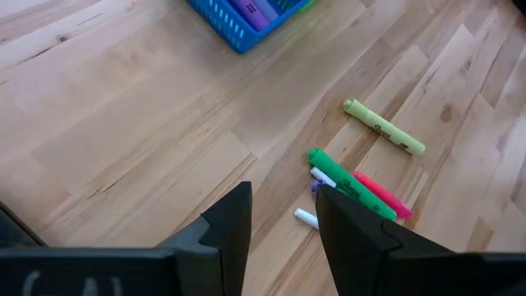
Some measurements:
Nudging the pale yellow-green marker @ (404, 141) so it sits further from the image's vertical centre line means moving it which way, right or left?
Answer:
Right.
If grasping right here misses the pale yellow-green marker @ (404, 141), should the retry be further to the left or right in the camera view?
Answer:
Right.
